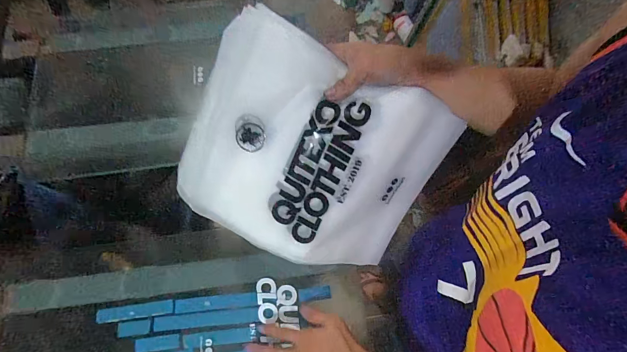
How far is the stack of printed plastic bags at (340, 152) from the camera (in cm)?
43.4
